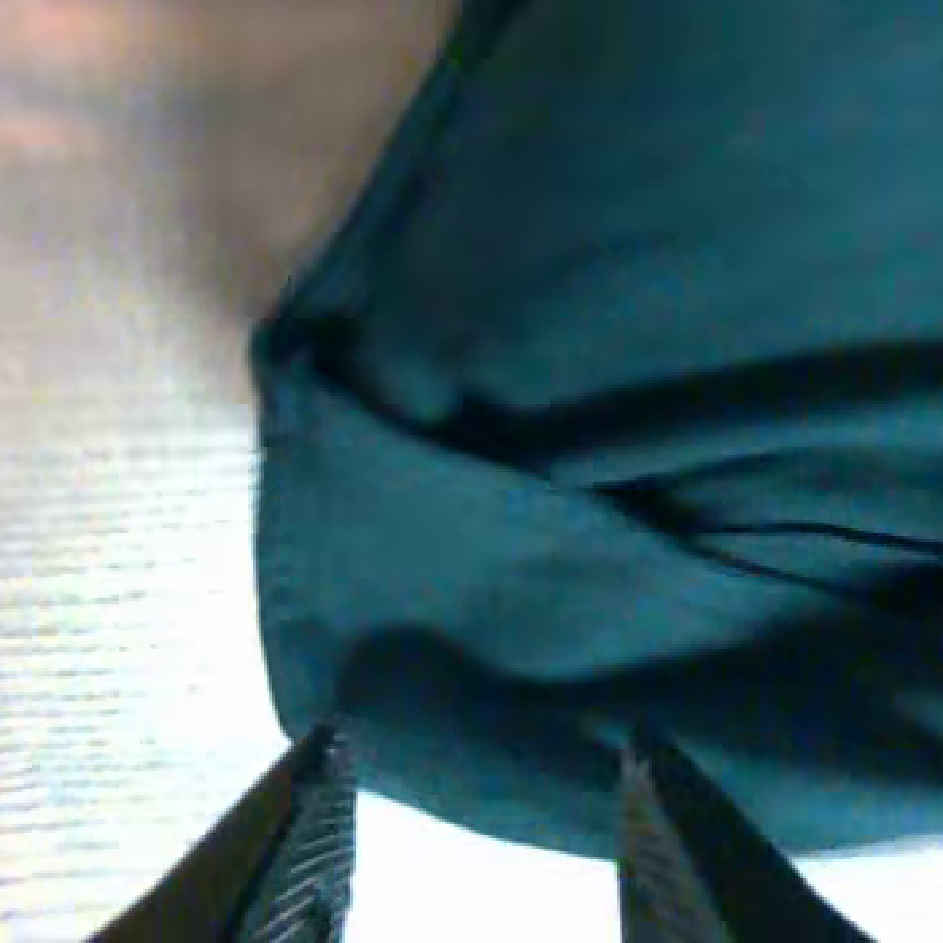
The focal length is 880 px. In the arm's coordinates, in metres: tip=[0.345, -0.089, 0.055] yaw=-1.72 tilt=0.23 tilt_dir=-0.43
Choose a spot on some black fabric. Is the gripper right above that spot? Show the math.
Black fabric: at (790, 346)
Where the gripper would land: (441, 564)
Error right in the image: about 0.060 m
Error up in the image: about 0.040 m
Image right, in the arm's axes = (cos(yaw), sin(yaw)) = (cos(-1.72), sin(-1.72)) = (-0.149, -0.989)
Image up, in the arm's axes = (-sin(yaw), cos(yaw)) = (0.989, -0.149)
Move = error right * image right + error up * image up = 0.060 * (-0.149, -0.989) + 0.040 * (0.989, -0.149) = (0.031, -0.065) m
Goal = tip + move = (0.345, -0.089) + (0.031, -0.065) = (0.376, -0.154) m
Distance to move = sqrt(0.031^2 + (-0.065)^2) = 0.072 m
Lined up (within 0.02 m)? 0.072 >= 0.02, so no
